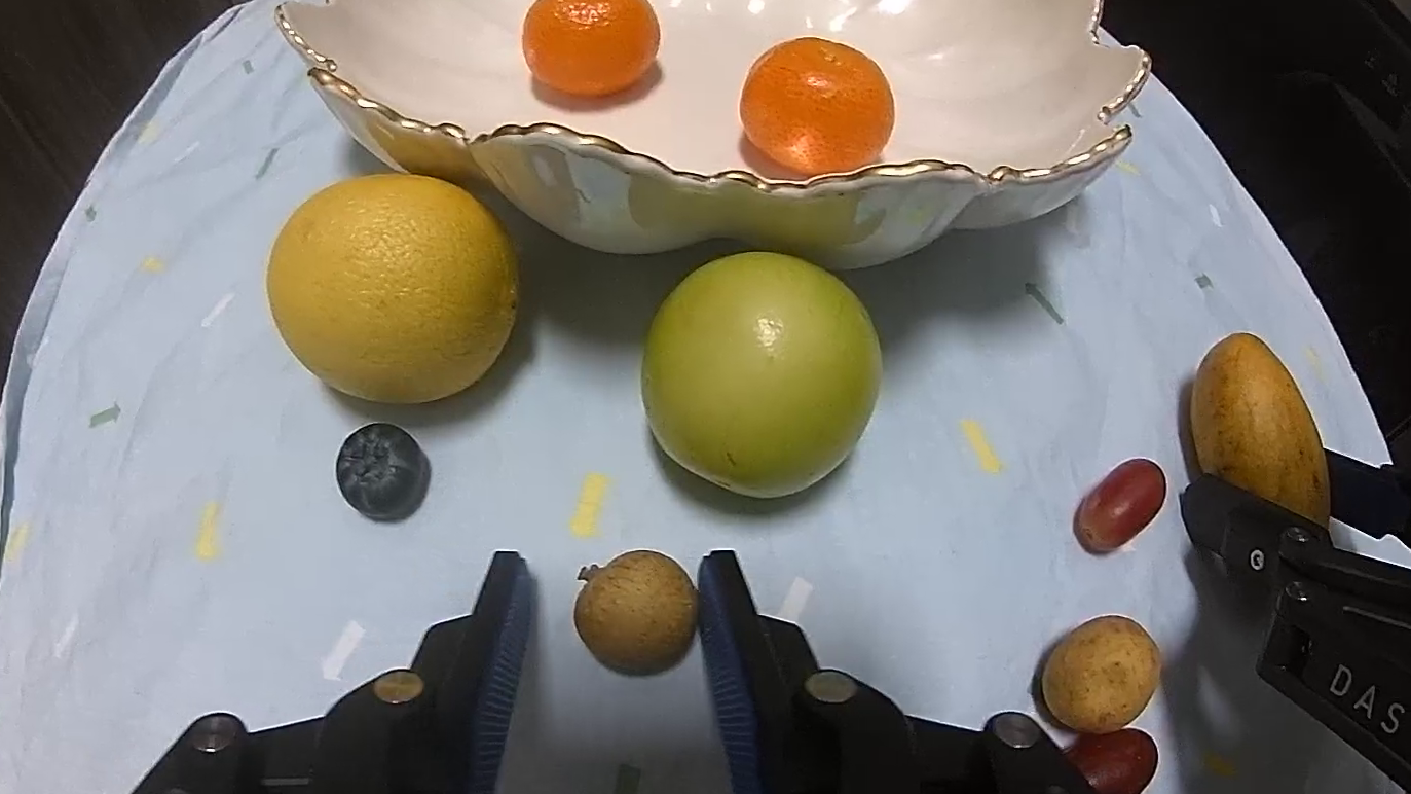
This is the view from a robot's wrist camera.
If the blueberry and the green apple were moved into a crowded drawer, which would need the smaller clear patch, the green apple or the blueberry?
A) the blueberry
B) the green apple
A
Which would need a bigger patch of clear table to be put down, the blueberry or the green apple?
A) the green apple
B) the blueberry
A
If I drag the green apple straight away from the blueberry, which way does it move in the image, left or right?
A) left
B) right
B
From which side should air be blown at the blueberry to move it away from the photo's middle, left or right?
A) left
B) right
B
